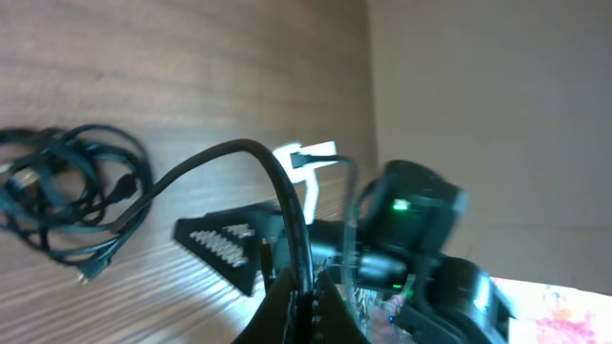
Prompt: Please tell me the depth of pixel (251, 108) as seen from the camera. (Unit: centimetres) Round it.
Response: Approximately 50 centimetres.

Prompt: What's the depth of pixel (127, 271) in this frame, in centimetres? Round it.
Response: Approximately 34 centimetres.

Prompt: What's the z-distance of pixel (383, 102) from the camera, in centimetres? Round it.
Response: Approximately 88 centimetres.

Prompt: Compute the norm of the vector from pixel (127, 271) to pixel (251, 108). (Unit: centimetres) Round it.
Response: Approximately 28 centimetres.

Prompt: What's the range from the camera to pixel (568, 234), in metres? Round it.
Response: Approximately 0.67 metres.

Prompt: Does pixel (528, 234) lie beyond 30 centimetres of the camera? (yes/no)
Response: Yes.

